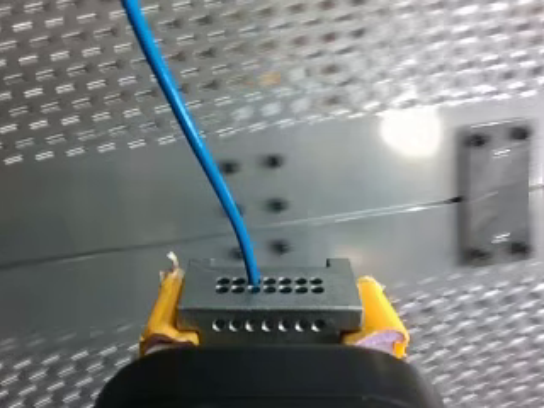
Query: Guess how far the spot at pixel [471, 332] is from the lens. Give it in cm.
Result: 38.3
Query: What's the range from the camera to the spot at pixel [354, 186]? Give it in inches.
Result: 14.0
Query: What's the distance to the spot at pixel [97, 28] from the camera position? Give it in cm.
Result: 32.6
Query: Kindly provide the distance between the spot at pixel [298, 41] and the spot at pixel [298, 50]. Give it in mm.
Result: 5
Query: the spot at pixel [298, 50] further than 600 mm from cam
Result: no
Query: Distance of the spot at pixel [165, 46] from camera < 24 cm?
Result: no
